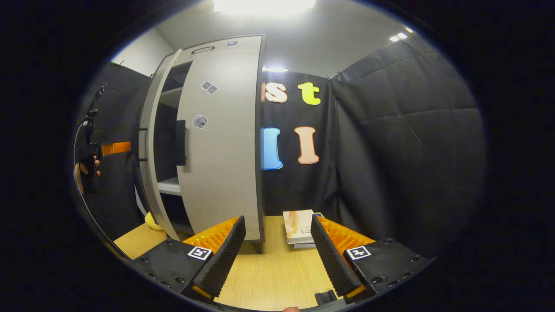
Q: How far off is the spot at pixel (278,196) from whoever took this picture, in cm?
A: 91.9 cm
Q: Taking 20 cm as the threshold, is the spot at pixel (206,171) beyond it from the camera?
A: yes
Q: Calculate the distance from the spot at pixel (206,171) to the spot at pixel (174,207). In cm, please.
A: 50.2 cm
Q: What's the depth to the spot at pixel (174,207), in cm?
A: 56.6 cm
